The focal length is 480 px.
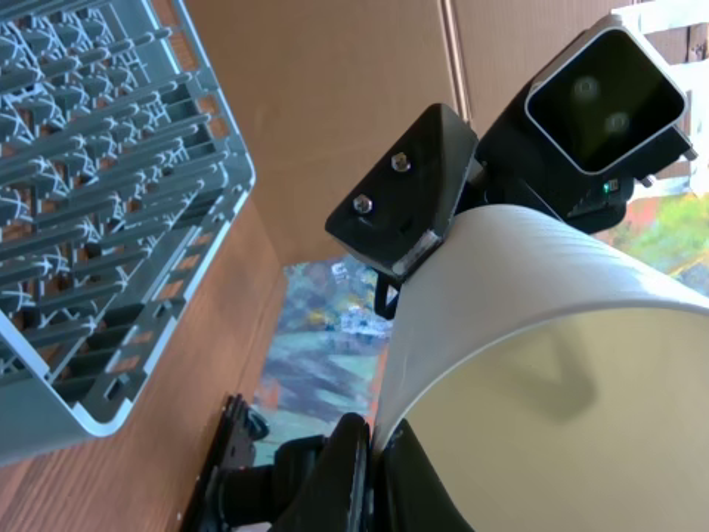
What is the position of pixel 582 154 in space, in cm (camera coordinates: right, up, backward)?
(8.8, 4.3, -18.2)

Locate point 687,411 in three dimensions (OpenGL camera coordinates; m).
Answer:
(0.079, -0.034, -0.109)

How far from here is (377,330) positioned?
112.4cm

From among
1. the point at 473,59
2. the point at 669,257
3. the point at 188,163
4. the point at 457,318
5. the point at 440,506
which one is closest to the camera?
the point at 440,506

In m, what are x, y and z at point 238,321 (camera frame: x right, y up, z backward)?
(-0.183, -0.088, -0.768)

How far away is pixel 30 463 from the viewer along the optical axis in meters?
0.38

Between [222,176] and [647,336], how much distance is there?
2.086 feet

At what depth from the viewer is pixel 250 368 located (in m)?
0.77

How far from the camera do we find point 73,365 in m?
0.41

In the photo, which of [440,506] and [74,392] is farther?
[74,392]

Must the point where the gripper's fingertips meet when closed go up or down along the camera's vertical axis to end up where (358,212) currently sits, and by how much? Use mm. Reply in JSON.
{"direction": "up", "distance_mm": 53}

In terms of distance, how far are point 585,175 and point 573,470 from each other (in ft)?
0.37

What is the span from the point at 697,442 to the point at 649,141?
4.36 inches

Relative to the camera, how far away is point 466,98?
2.892ft

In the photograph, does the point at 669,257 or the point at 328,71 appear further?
the point at 669,257

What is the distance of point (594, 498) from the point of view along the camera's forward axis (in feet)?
0.39

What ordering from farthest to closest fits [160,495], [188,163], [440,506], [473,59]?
[473,59] → [188,163] → [160,495] → [440,506]

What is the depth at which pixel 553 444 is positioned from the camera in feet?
0.43

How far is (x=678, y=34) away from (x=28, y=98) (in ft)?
3.28

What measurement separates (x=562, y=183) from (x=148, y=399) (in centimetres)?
48.6

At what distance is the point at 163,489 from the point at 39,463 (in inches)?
6.22

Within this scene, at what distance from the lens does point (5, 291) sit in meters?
0.36

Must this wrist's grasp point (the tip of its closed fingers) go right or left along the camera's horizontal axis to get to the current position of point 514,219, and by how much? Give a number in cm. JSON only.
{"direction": "right", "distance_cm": 3.9}

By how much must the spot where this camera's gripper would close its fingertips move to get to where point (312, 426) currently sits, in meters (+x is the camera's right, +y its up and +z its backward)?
(-0.105, -0.358, -1.083)

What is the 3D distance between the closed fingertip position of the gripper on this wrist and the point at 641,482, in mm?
73

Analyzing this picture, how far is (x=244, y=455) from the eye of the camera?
63.0cm
